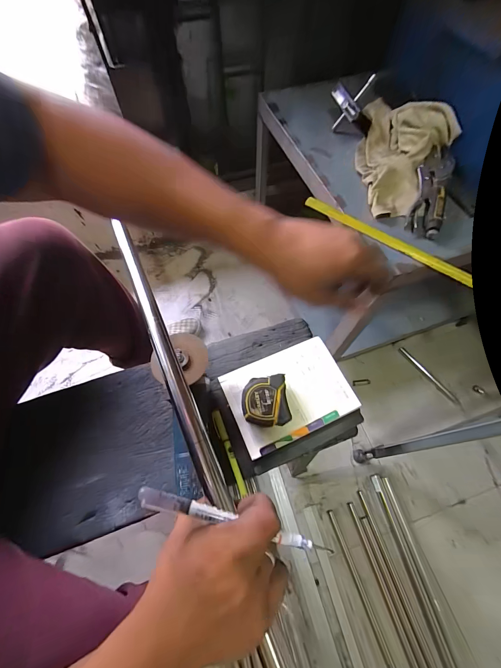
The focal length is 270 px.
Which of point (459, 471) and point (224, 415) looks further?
point (459, 471)

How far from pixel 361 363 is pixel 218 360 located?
0.59m

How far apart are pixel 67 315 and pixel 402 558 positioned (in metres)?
0.95

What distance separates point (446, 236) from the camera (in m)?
0.47

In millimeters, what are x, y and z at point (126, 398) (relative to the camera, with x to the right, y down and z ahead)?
(-225, 117, 499)

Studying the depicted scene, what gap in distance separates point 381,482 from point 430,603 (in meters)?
0.26

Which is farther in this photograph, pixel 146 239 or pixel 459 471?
pixel 146 239

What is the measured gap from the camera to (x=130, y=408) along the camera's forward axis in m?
0.49

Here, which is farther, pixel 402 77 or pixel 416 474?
pixel 416 474

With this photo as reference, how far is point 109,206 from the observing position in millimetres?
279

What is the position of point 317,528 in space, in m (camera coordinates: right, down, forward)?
(0.182, 0.530, 0.747)

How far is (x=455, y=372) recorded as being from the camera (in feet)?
2.99

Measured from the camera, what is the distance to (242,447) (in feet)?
1.50

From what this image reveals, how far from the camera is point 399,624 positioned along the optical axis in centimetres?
64.5

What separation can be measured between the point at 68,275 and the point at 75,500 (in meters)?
0.36

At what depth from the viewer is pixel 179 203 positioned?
0.946 ft

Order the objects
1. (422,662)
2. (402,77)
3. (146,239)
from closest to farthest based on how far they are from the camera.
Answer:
(402,77) < (422,662) < (146,239)

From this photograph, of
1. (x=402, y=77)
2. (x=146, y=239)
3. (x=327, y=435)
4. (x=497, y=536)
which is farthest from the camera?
(x=146, y=239)

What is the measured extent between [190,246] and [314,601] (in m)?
1.20

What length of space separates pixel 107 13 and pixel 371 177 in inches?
30.00

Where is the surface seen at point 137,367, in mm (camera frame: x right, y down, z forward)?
(-214, 64, 520)

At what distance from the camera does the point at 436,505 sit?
2.470 ft

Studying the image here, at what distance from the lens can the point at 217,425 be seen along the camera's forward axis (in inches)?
18.60
